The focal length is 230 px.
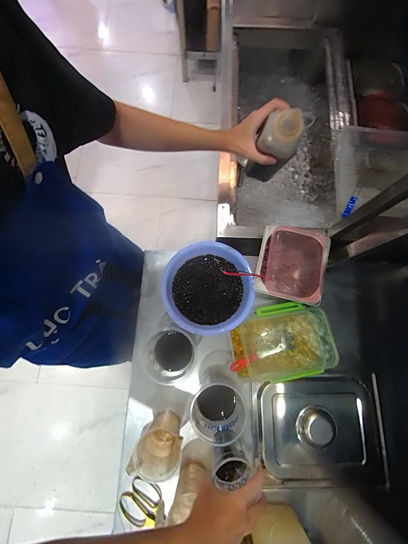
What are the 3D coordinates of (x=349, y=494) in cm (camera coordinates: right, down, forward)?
(32.8, 50.2, 52.4)

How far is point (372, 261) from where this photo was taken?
0.669 metres

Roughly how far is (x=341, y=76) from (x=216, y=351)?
0.907 meters

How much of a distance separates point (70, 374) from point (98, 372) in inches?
5.68

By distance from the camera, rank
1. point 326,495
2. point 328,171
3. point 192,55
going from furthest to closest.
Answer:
point 192,55
point 328,171
point 326,495

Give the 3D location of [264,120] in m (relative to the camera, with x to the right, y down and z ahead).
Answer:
(0.121, -0.299, 0.460)

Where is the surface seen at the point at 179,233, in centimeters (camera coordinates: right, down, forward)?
(-15.8, -24.7, 147.6)

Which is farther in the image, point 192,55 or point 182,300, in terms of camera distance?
point 192,55

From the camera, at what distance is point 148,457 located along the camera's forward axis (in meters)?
0.485

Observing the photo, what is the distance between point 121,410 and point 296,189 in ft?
4.732

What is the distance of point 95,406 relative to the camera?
1303 millimetres

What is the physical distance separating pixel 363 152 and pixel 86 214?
0.709 meters

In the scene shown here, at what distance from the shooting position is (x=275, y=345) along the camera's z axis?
53.3 centimetres

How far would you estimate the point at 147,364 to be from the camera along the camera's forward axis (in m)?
0.508

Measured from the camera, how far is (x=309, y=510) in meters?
0.520

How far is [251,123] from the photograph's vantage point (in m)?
0.479

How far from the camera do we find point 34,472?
3.667 ft

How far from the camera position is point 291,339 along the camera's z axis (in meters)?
0.545

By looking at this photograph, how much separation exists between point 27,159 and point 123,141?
0.252 meters

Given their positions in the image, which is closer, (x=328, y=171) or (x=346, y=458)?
(x=346, y=458)

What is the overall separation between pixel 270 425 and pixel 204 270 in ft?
1.393

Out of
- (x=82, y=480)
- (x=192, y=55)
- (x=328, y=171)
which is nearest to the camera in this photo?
(x=328, y=171)

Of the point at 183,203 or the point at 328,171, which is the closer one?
the point at 328,171
